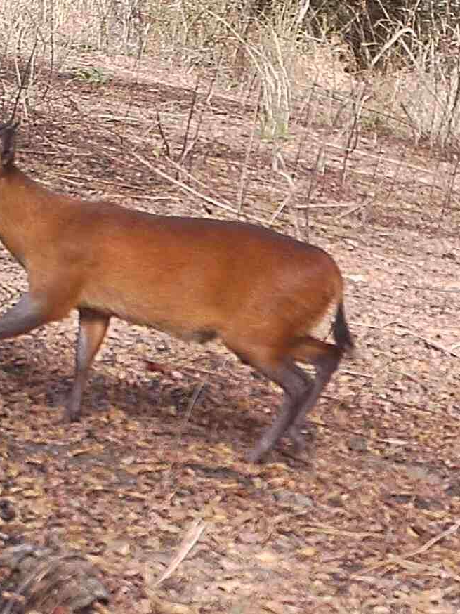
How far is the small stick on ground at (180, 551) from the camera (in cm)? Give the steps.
Endpoints: (201, 520), (158, 587)
Physical span ≈ 18.2 cm
Span in pixels = √((201 - 158)² + (587 - 520)²) = 80 px
Focal length ≈ 1160 px
Distance = focal length × physical span / span in pixels = 1160 × 18.2 / 80 = 263.9 cm
